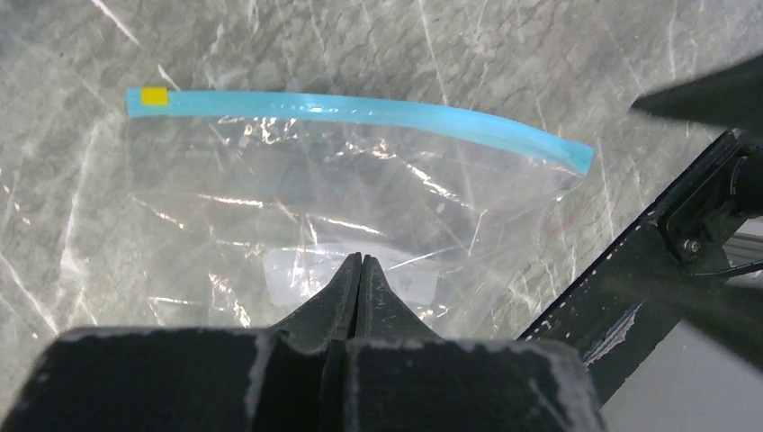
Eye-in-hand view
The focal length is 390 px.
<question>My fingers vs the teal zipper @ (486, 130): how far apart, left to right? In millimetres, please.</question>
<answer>Right: 65 mm.</answer>
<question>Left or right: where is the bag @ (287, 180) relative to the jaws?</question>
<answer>Left.</answer>
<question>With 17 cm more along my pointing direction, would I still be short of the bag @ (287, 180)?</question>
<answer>No.</answer>
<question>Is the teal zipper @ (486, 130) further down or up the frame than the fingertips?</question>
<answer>Up.</answer>
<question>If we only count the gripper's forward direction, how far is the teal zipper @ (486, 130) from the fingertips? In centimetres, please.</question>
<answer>Approximately 9.8 cm.</answer>
